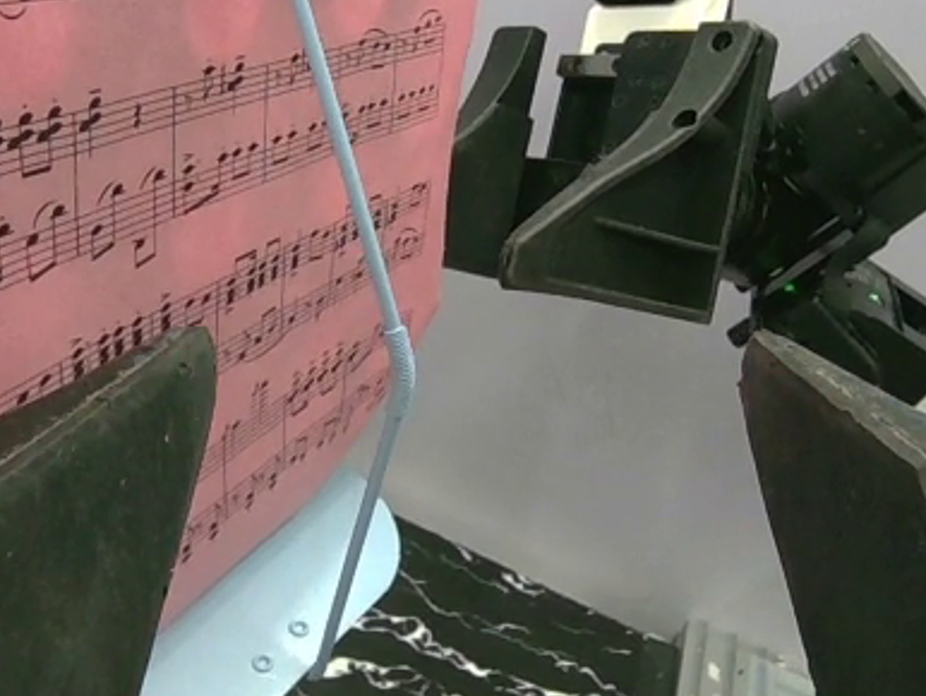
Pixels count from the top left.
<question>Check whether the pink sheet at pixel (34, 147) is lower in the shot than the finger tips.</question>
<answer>no</answer>
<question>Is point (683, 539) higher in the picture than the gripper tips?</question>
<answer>no</answer>
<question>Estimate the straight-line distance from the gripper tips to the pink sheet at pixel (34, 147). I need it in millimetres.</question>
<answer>72 millimetres</answer>
